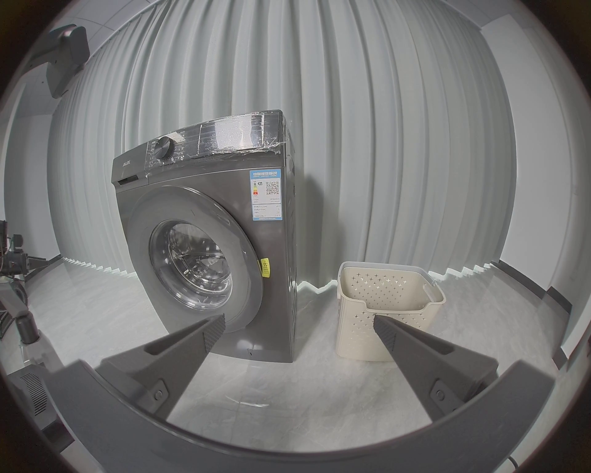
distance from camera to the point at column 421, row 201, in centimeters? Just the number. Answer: 82.4
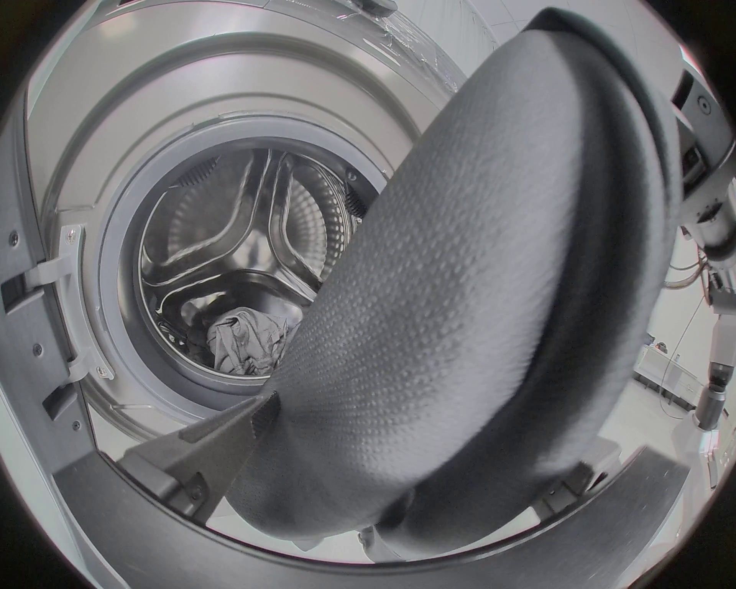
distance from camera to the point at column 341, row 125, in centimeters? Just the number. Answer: 14.0
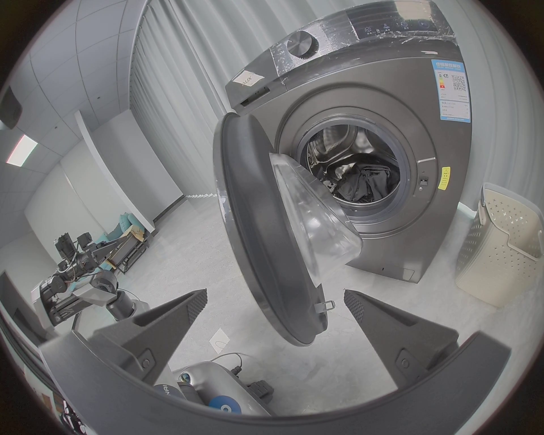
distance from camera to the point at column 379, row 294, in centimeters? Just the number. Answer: 47.4
